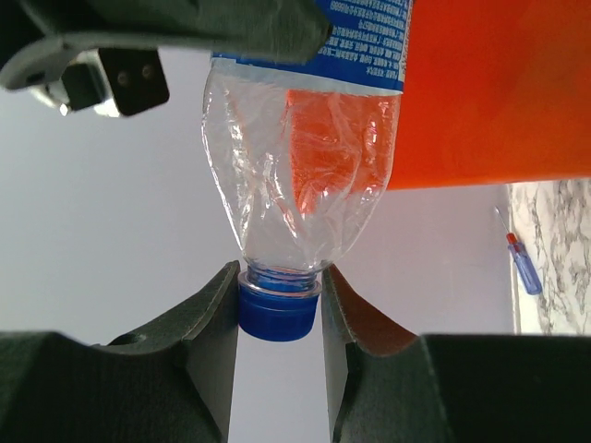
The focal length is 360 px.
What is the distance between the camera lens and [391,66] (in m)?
0.111

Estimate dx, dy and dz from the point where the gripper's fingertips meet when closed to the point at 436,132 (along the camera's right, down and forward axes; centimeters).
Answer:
(13.2, -10.4, 18.0)

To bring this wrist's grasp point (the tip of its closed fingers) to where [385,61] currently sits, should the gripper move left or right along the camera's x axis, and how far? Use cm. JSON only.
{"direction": "right", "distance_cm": 3.3}

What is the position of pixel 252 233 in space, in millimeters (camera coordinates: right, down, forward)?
(-15, 2, 116)

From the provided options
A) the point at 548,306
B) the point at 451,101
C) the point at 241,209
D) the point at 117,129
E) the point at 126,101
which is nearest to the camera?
the point at 241,209

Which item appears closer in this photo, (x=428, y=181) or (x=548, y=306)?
(x=428, y=181)

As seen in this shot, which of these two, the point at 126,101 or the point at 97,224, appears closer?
the point at 126,101

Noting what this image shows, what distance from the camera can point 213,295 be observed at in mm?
106

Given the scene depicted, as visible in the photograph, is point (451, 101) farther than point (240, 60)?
Yes

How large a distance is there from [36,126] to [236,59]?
2.496 ft

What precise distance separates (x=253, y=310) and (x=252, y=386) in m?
0.659

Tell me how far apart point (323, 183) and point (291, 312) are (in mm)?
43

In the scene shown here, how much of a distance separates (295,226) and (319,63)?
4.8 cm

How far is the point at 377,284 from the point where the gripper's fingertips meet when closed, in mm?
593

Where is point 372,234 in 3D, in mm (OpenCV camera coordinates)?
(148, 18, 723)

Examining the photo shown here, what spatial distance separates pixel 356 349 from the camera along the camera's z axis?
0.212 feet

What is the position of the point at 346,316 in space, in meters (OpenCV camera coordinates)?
(0.012, 0.022, 0.090)

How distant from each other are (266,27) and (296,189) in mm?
45

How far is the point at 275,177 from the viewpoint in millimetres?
110

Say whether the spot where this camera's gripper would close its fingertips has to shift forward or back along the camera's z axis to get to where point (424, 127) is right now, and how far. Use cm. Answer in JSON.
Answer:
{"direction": "forward", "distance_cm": 17.7}

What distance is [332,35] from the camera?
101mm

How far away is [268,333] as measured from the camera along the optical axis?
4.72 inches

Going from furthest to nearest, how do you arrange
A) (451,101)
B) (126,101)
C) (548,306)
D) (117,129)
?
(117,129)
(548,306)
(451,101)
(126,101)

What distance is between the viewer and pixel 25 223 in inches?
26.76

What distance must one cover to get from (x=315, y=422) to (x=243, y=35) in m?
0.736

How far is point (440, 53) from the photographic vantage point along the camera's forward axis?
0.293 meters

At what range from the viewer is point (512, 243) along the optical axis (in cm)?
64.5
